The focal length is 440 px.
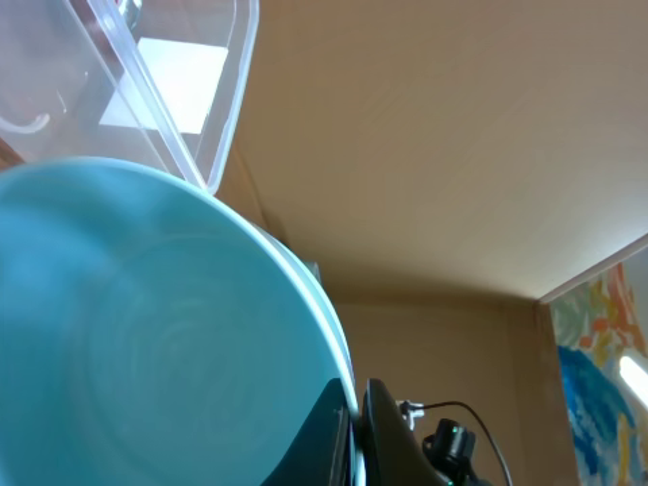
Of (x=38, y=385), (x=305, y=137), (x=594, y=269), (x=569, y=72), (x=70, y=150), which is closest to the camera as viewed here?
(x=38, y=385)

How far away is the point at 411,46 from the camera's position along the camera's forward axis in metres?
0.462

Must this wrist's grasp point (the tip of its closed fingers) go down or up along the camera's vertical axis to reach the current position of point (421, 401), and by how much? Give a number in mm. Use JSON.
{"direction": "down", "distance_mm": 415}

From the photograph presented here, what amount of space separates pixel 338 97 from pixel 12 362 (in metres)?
0.482

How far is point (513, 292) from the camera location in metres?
1.156

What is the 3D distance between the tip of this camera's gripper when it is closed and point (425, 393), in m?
1.228

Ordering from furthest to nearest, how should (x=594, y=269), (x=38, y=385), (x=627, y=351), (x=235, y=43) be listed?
(x=627, y=351), (x=594, y=269), (x=235, y=43), (x=38, y=385)

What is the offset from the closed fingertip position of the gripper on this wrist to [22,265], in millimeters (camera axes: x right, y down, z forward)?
(-85, -28, 25)

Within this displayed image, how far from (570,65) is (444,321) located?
3.108ft

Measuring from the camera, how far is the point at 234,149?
0.636 metres

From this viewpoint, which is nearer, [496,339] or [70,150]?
[70,150]

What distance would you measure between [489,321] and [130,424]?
4.172ft

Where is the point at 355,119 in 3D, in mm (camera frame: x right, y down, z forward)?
(43, -163, 579)

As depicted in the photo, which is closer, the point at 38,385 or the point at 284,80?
the point at 38,385

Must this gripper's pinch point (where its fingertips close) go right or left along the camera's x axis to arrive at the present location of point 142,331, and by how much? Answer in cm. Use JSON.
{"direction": "left", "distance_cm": 6.2}

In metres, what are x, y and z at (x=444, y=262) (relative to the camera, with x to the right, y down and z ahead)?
(0.280, 0.045, 0.993)

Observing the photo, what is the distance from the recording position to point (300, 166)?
0.695m

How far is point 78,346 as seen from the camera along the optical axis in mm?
136

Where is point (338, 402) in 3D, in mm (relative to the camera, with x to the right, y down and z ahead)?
(3, 29, 79)

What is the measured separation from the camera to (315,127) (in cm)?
60.3

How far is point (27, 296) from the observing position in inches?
4.92

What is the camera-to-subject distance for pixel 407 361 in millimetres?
1267

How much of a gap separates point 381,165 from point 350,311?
75.8cm

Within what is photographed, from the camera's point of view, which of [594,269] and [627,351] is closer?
[594,269]

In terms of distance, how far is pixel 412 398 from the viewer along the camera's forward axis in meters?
1.227

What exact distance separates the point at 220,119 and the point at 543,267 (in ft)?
3.053

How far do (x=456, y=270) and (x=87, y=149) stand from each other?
2.951 feet
